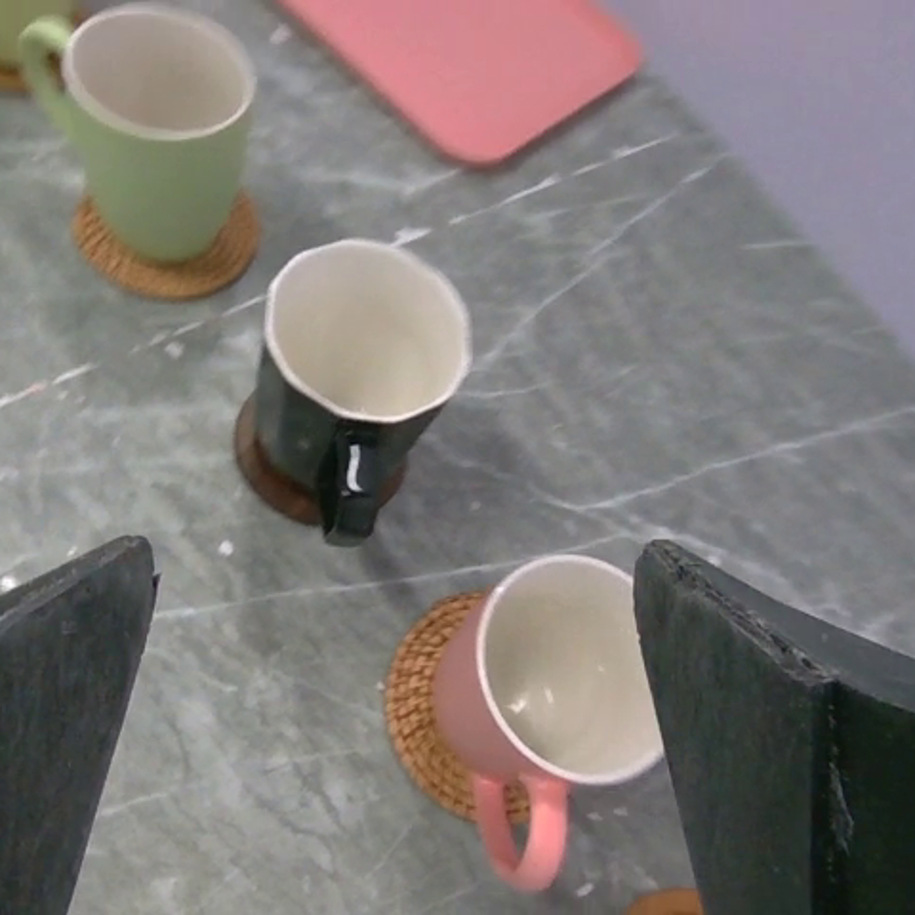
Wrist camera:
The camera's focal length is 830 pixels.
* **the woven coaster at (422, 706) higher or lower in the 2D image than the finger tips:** lower
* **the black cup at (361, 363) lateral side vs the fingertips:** left
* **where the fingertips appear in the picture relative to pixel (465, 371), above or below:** below
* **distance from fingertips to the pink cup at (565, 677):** 24.2 cm
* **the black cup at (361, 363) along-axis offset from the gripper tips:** 20.1 cm
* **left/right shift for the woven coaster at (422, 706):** right: 0.4 cm
